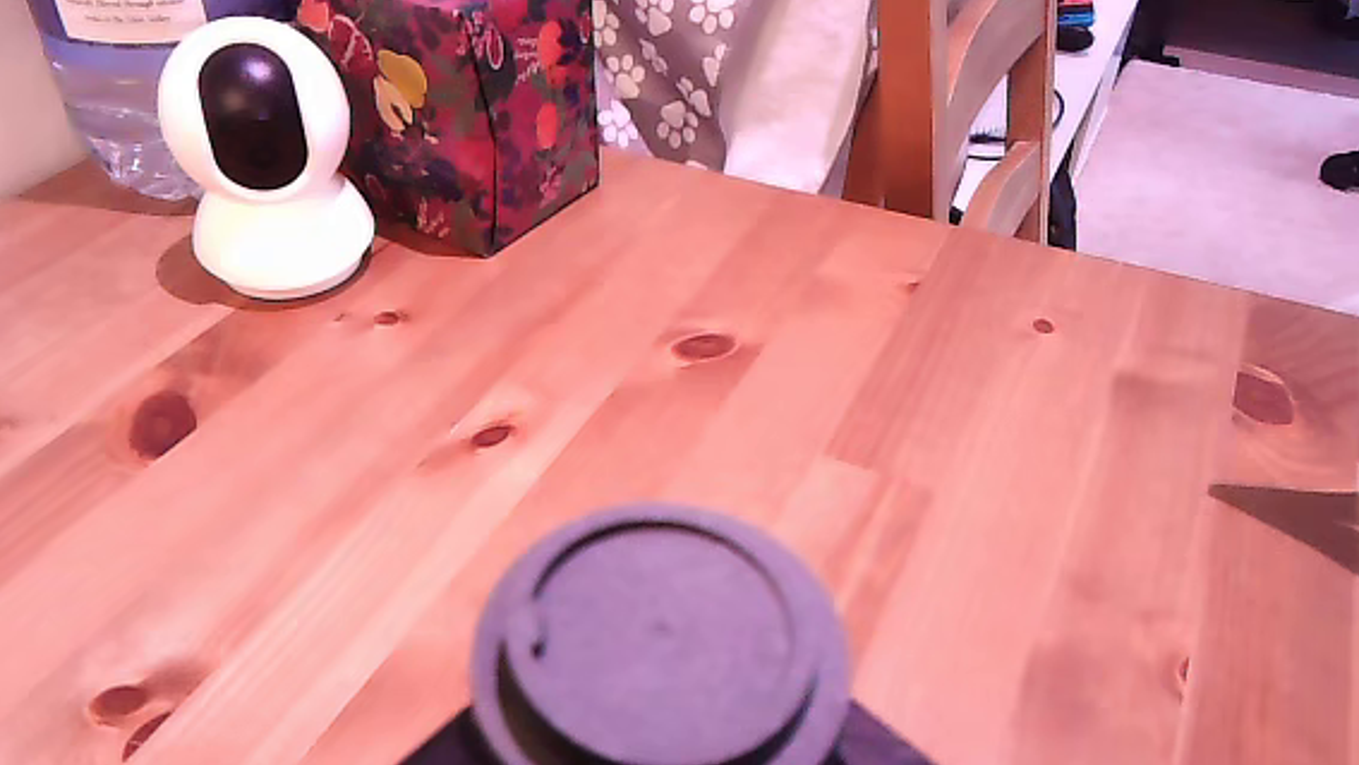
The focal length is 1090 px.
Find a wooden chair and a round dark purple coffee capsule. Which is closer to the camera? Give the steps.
Wooden chair: pixel (964, 34), depth: about 65.4 cm
Round dark purple coffee capsule: pixel (657, 655), depth: about 9.0 cm
Compare the depths: 9.0 < 65.4
Closer: round dark purple coffee capsule
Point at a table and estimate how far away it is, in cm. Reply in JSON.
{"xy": [988, 461], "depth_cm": 42.1}
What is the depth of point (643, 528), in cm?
10.1
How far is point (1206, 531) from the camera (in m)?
0.391
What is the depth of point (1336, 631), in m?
0.356
